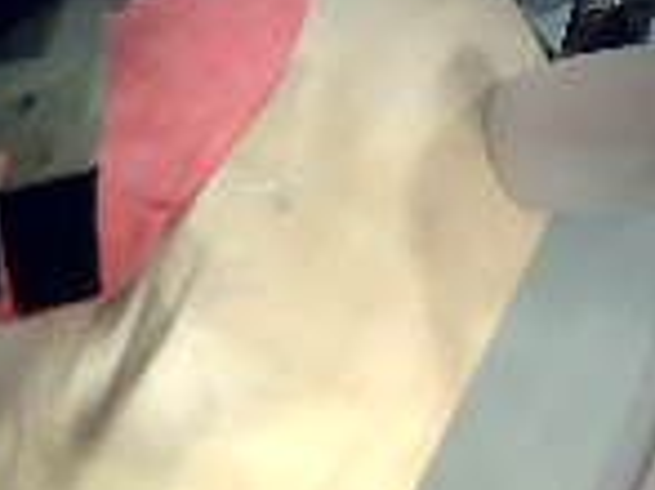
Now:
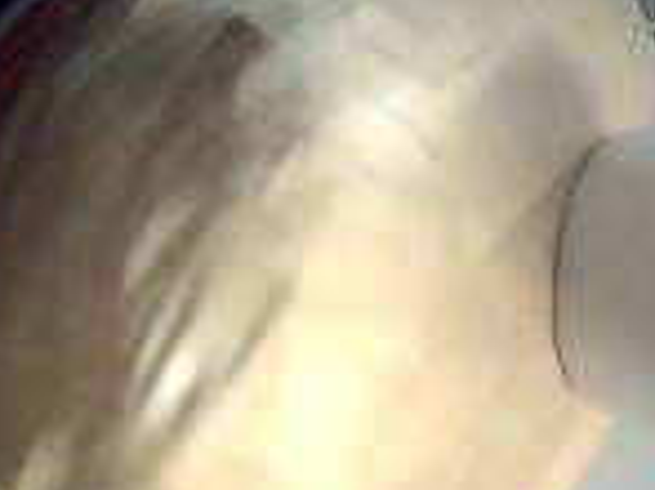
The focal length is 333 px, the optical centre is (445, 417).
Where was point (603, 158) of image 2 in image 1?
[503, 91]
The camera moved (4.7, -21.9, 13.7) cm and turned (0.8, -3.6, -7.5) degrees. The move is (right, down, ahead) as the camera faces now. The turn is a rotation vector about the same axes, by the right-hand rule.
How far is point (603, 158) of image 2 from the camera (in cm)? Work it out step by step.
In image 1: (503, 91)
Lens distortion: too large to triangulate
Depth by eye ~ 11.2 cm
